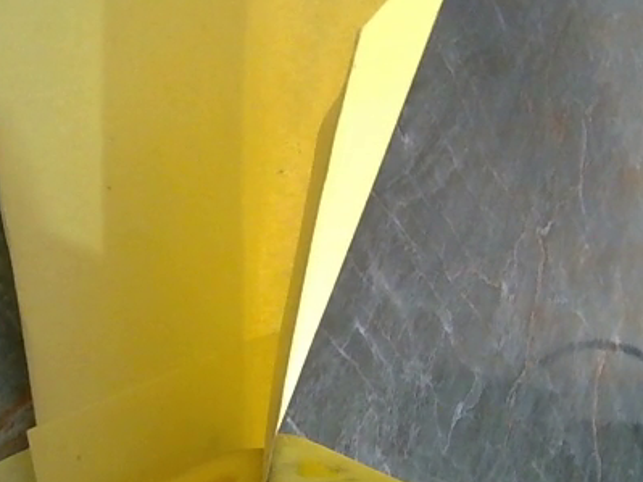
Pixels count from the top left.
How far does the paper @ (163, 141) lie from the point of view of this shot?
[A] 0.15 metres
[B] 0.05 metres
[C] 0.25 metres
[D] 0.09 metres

D

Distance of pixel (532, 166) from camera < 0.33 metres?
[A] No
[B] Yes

B

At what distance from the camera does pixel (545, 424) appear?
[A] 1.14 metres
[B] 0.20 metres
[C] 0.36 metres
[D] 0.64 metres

B

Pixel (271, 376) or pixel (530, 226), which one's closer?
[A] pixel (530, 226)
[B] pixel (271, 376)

B

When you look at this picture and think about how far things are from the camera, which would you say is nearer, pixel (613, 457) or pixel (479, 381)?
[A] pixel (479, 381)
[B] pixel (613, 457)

A

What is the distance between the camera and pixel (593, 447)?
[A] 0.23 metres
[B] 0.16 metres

A

